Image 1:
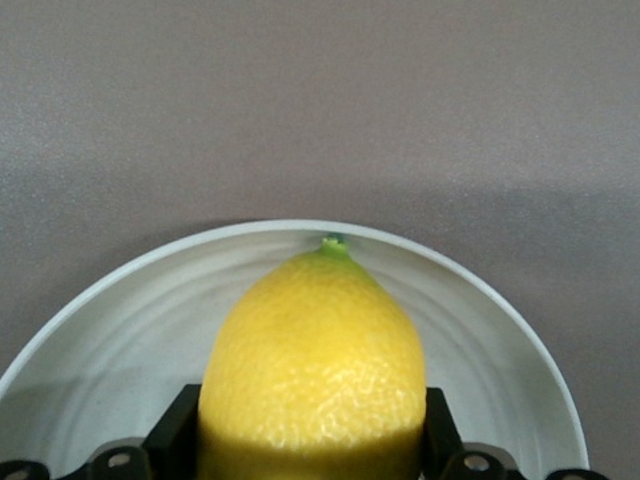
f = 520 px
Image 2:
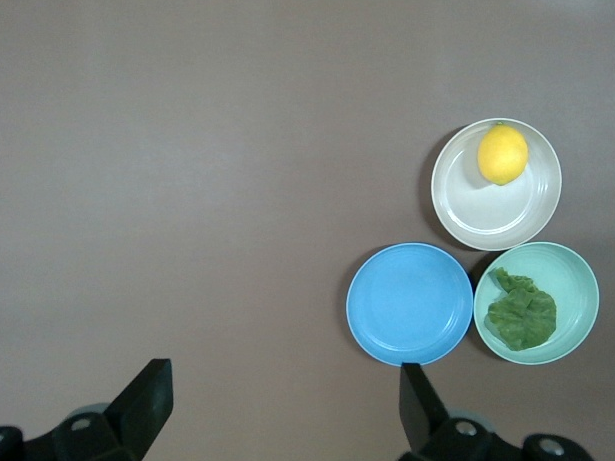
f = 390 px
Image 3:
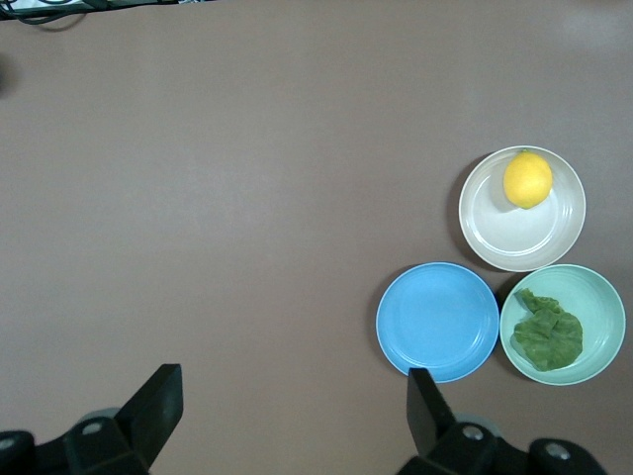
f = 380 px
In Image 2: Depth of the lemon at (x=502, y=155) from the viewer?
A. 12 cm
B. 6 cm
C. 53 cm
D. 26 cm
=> C
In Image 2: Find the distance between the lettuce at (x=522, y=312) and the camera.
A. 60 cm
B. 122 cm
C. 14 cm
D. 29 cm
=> A
